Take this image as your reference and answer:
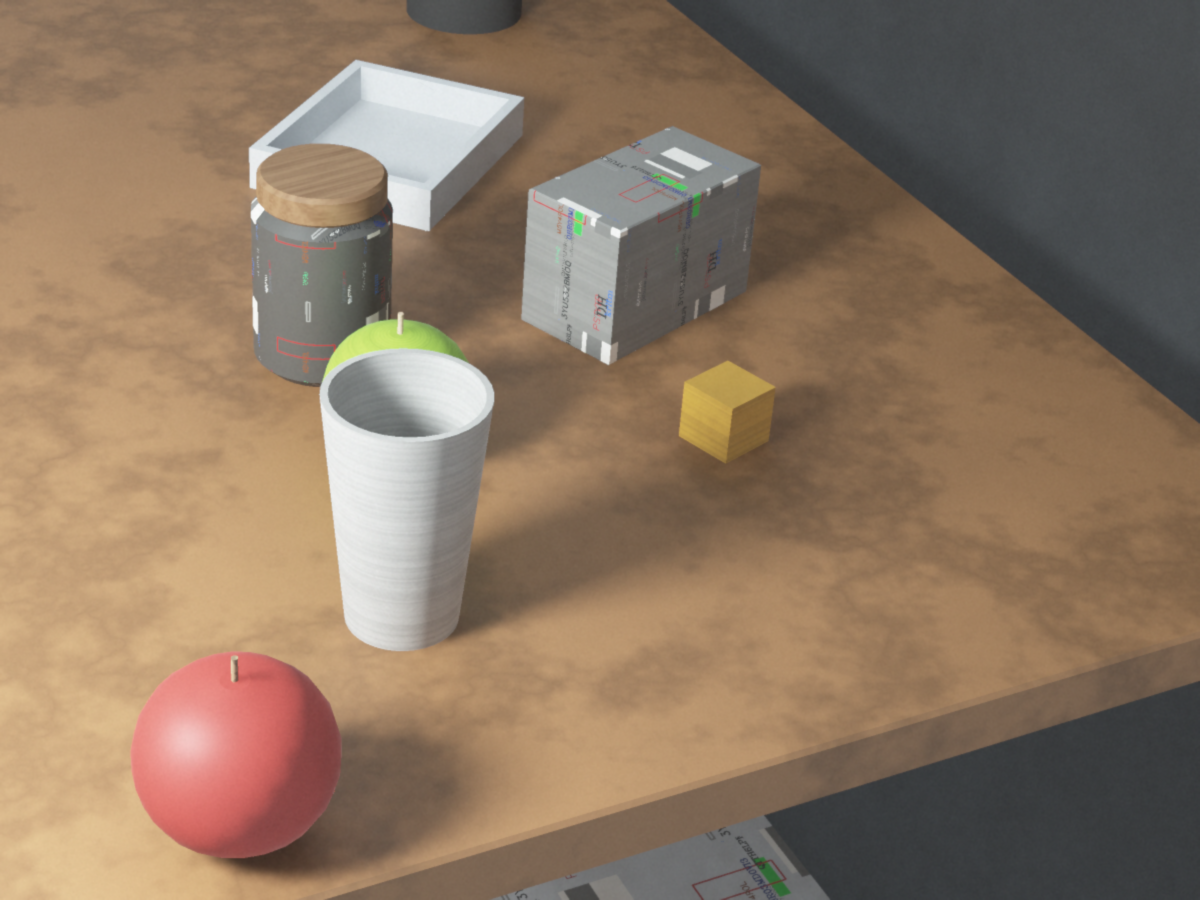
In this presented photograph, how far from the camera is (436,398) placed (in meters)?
0.91

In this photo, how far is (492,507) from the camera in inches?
39.42

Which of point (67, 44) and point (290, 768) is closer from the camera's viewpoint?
point (290, 768)

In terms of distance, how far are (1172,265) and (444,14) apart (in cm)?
50.0

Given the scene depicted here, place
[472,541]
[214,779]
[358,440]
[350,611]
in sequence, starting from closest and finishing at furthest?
1. [214,779]
2. [358,440]
3. [350,611]
4. [472,541]

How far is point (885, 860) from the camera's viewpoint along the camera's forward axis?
1641 mm

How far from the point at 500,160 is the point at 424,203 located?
100 millimetres

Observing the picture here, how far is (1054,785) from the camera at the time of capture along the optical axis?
1.42m

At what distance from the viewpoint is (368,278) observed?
3.432 ft

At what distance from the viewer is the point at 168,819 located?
77.7 cm

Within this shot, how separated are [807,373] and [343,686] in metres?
0.33

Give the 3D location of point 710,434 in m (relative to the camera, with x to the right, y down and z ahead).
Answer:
(0.052, -0.007, 1.044)

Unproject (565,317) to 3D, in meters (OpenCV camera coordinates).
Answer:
(-0.017, -0.067, 1.117)

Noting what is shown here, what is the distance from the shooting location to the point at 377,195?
1.03 meters

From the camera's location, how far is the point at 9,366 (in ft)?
3.51

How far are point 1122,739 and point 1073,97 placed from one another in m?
0.39

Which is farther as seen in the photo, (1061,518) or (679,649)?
(1061,518)
